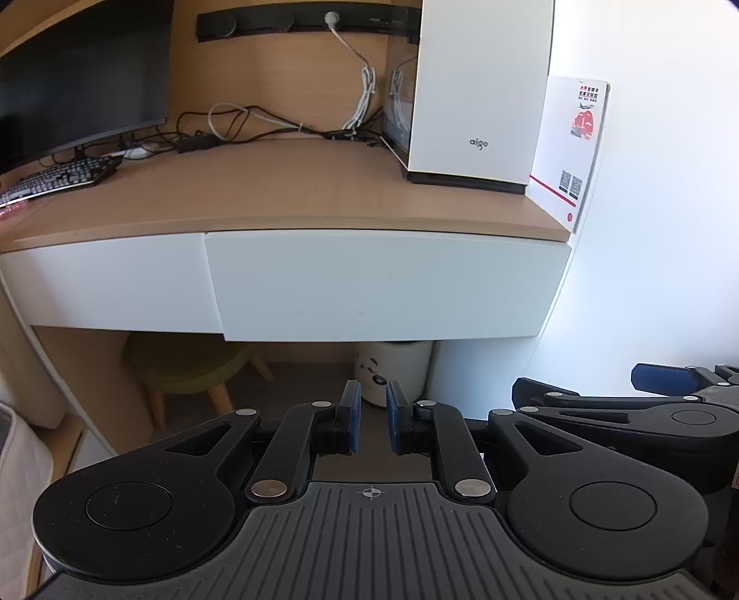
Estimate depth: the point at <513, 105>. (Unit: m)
The point at <513, 105> sits about 0.472 m away.
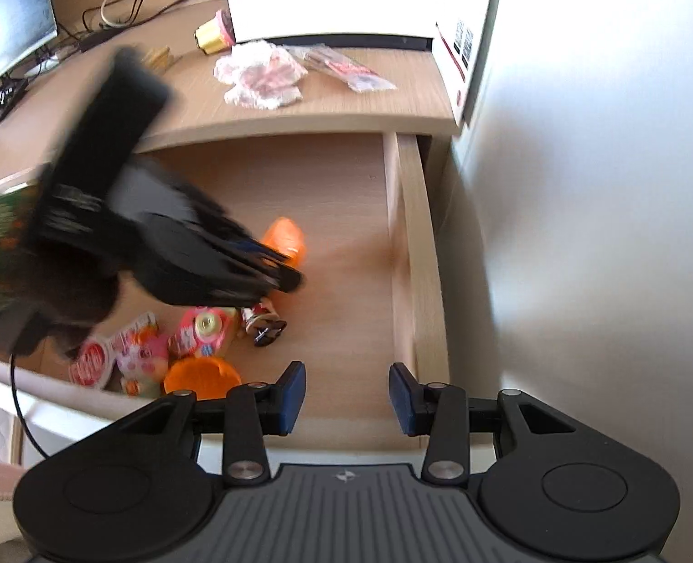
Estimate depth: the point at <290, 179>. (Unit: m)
The point at <290, 179> sits about 0.366 m away.
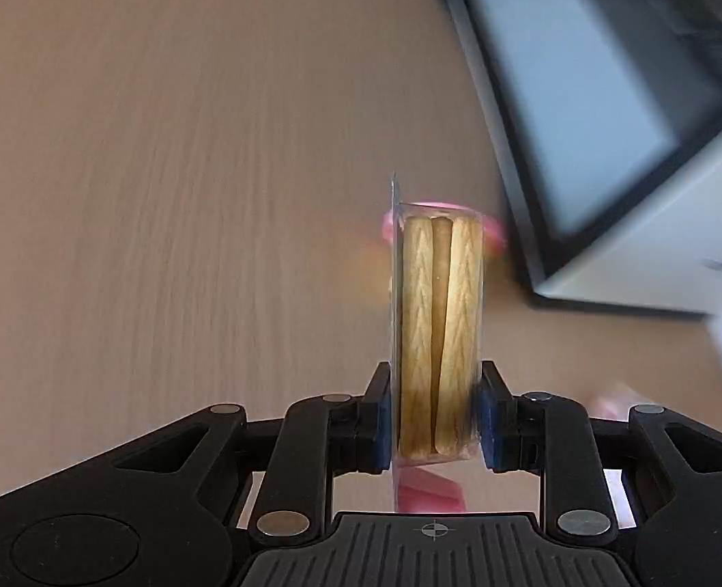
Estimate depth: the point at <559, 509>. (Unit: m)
The point at <559, 509> sits about 0.062 m away.
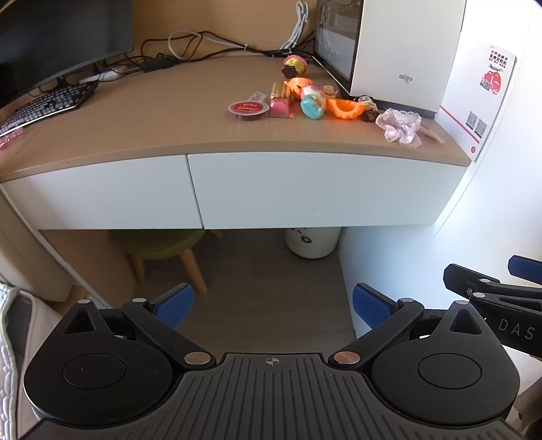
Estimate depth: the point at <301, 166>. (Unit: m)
The point at <301, 166> sits about 0.349 m away.
